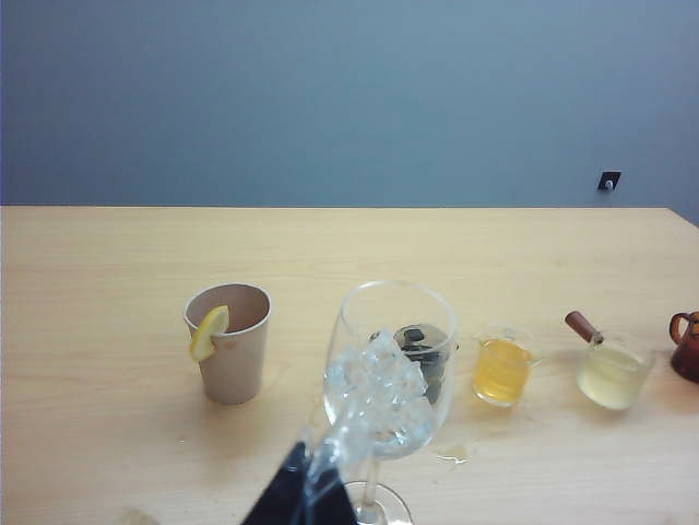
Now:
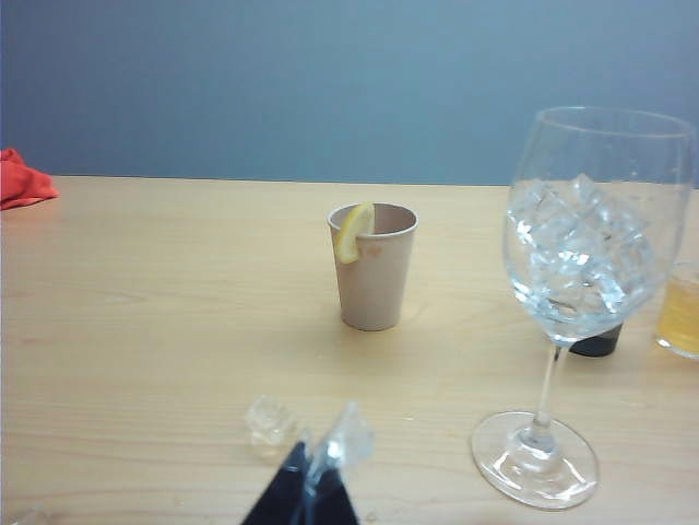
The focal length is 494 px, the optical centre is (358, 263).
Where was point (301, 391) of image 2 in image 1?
[163, 485]
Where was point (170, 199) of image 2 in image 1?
[20, 241]
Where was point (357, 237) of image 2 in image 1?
[212, 337]
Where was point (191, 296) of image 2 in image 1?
[48, 378]
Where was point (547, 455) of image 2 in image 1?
out of view
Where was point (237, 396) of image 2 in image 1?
[99, 499]
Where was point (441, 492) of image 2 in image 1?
out of view
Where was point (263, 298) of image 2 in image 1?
[125, 373]
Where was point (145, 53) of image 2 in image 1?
out of view
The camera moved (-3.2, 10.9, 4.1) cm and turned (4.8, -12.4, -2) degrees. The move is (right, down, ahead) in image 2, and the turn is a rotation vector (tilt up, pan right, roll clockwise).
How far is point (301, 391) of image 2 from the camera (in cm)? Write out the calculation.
In image 1: (163, 485)
Lens distortion: small
With the camera's turn undone = (163, 485) rotated by (-4.8, 12.4, 2) degrees = (265, 516)
Disparity in y = 516 - 391 = 125 px
Pixels from centre = 516 - 263 = 253 px
Depth = (focal length * move down - pixels from centre * move ahead) / disparity = (494 * 10.9 - 253 * 4.1) / 125 = (5384.6 - 1037.3) / 125 = 4347.3 / 125 = 34.8 cm
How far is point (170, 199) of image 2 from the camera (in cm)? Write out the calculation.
In image 1: (20, 241)
Lens distortion: small
With the camera's turn undone = (20, 241) rotated by (-4.8, 12.4, 2) degrees = (159, 274)
Disparity in y = 274 - 199 = 75 px
Pixels from centre = 274 - 263 = 11 px
Depth = (focal length * move down - pixels from centre * move ahead) / disparity = (494 * 10.9 - 11 * 4.1) / 75 = (5384.6 - 45.1) / 75 = 5339.5 / 75 = 71.2 cm
